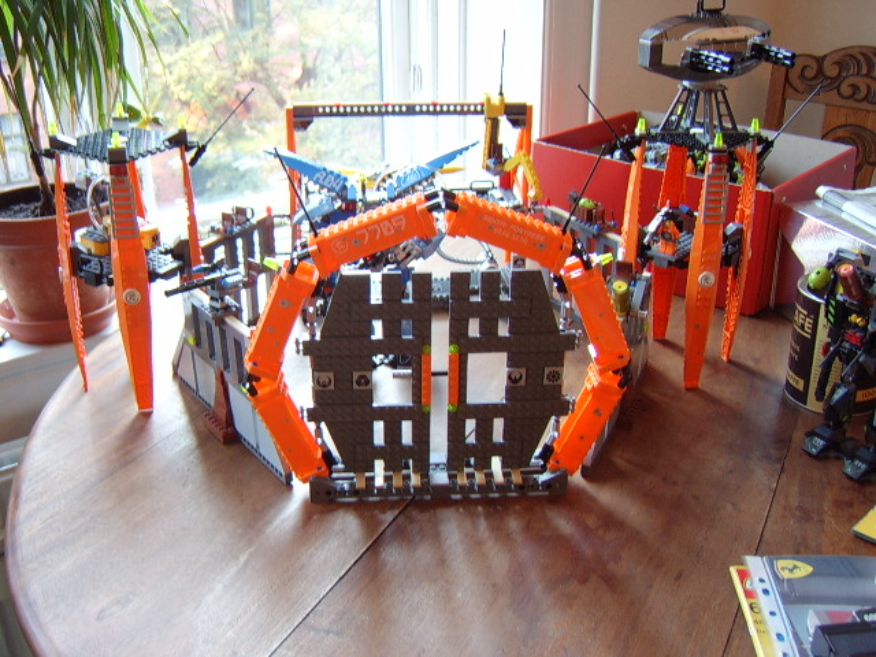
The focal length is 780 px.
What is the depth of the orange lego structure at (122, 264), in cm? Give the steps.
Endpoints: (113, 119), (151, 411)
True size ≈ 30.5 cm
Size in the image = sqrt((151 - 113)^2 + (411 - 119)^2) = 294 px
Depth = focal length * true size / size in the image = 780 * 30.5 / 294 = 80.9 cm
